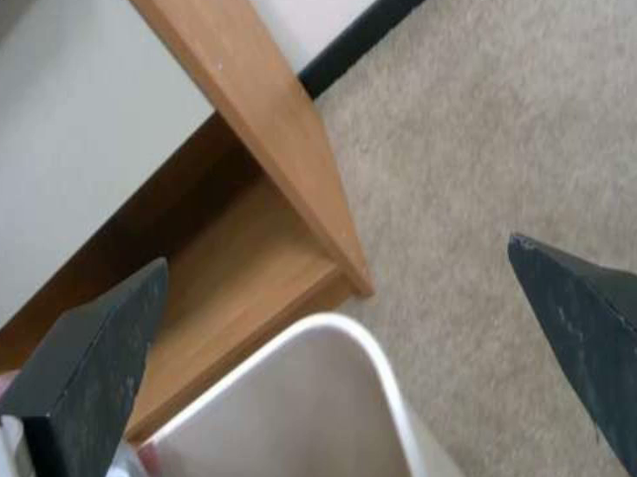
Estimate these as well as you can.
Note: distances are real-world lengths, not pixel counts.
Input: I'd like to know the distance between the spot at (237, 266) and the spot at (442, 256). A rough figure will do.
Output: My estimate is 28 cm.
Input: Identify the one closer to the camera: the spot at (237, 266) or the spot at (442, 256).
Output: The spot at (442, 256) is nearer the lens.
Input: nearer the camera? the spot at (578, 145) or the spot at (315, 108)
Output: That's the spot at (578, 145).
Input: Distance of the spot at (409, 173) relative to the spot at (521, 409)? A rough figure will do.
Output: The distance is about 28 cm.
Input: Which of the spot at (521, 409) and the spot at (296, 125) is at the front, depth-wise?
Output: The spot at (521, 409) is closest.
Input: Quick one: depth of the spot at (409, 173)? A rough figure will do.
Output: The depth is 61 cm.
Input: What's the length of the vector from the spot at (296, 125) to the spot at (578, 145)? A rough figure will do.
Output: I get 34 cm.
